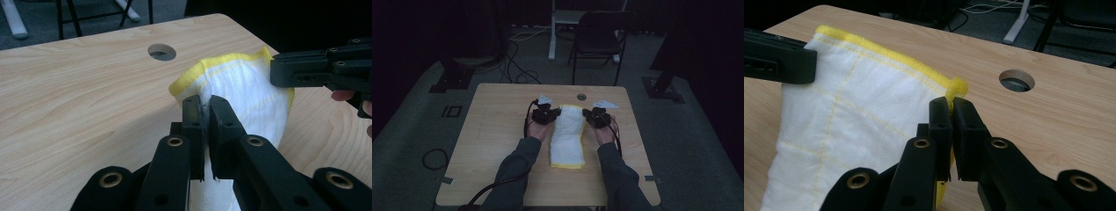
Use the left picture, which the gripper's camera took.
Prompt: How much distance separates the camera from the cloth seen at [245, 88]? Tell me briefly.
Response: That's 5.4 in.

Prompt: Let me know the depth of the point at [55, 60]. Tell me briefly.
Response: It's 10.6 in away.

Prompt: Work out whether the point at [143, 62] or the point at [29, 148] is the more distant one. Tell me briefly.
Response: It's the point at [143, 62].

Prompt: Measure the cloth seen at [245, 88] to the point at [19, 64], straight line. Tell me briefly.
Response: About 11.5 in, straight-line.

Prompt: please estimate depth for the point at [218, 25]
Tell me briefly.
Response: It's roughly 17.6 in from the lens.

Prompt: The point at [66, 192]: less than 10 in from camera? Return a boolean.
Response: True

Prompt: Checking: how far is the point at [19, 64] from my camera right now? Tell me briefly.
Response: It's about 9.9 in away.

